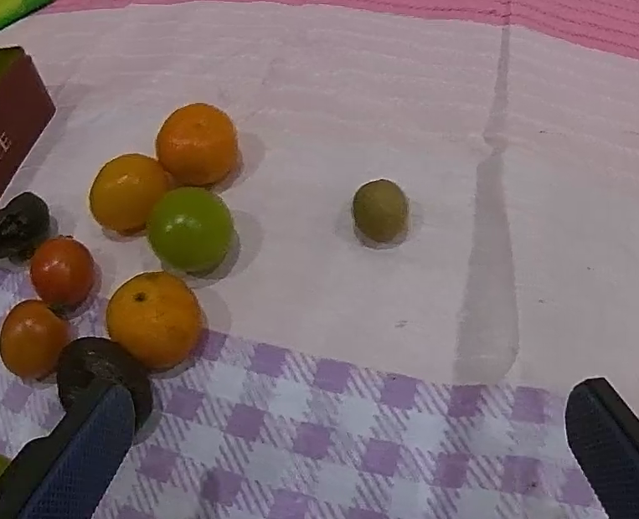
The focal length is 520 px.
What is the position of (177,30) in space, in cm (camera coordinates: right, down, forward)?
(-10.4, -16.3, 33.6)

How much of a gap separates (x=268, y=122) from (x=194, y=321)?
127mm

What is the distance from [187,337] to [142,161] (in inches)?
3.46

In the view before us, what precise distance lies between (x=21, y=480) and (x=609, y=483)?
105mm

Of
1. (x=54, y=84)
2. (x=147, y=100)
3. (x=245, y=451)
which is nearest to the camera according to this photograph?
(x=245, y=451)

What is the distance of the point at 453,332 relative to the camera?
0.194 metres

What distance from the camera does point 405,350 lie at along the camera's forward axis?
19.2 cm

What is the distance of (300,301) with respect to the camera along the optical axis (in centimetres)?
20.9

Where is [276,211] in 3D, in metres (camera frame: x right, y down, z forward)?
(-0.020, -0.022, 0.235)

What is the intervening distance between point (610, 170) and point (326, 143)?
147mm

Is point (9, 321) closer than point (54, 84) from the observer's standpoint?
Yes

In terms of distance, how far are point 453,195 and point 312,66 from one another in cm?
12.5

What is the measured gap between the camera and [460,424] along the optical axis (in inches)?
6.83

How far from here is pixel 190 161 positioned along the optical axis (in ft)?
0.751

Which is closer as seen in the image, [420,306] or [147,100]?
[420,306]

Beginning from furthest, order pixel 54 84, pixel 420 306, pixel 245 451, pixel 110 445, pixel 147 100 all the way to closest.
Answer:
pixel 54 84
pixel 147 100
pixel 420 306
pixel 245 451
pixel 110 445

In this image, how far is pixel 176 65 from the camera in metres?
0.311

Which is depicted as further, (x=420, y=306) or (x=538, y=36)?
(x=538, y=36)

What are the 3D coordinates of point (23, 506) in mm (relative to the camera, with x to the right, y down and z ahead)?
(-47, 39, 65)

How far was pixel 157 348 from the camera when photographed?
0.181m

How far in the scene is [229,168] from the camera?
241 millimetres

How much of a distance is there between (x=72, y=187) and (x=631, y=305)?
28.1cm

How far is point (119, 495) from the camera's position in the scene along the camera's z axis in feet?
0.555
